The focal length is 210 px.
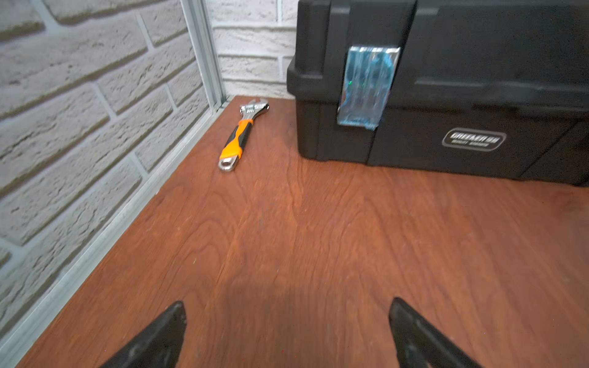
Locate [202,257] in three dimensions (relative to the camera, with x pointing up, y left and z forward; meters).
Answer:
(-0.067, 0.093, 0.220)

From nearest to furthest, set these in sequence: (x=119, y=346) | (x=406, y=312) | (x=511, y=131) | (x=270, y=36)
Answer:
(x=406, y=312) → (x=119, y=346) → (x=511, y=131) → (x=270, y=36)

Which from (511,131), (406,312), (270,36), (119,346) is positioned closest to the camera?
(406,312)

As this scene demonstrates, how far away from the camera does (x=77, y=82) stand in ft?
0.713

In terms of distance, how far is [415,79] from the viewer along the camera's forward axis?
0.196 metres

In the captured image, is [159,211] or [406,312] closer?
[406,312]

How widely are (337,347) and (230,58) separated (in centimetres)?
51.5

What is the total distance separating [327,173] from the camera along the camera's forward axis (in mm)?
297

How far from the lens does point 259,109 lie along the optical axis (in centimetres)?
41.4

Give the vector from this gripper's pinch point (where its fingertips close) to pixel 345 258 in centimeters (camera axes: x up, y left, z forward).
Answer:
(-1.6, -5.7, 11.7)

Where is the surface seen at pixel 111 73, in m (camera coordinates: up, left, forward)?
(0.133, 0.217, 0.250)

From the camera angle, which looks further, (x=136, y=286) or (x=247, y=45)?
(x=247, y=45)

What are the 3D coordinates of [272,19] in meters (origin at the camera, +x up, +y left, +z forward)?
(0.302, 0.033, 0.389)

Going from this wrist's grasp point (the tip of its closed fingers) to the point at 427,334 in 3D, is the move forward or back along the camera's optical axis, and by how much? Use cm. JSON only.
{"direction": "back", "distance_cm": 2.5}

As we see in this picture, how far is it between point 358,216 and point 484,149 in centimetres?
17.3

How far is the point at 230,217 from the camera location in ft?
0.828

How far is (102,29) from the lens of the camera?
23.4 cm

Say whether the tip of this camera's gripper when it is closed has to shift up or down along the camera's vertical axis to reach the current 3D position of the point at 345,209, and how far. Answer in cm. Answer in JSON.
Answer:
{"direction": "up", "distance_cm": 2.8}

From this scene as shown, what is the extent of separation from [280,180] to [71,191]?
23.6 cm

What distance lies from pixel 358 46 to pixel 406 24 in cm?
4.0

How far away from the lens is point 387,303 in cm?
18.2

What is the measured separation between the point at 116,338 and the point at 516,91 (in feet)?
1.370

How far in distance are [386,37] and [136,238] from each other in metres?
0.328

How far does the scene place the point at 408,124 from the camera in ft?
0.783

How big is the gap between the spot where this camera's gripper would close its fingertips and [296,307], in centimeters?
10.0

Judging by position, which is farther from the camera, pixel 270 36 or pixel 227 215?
pixel 270 36

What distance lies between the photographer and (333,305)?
18.3 cm
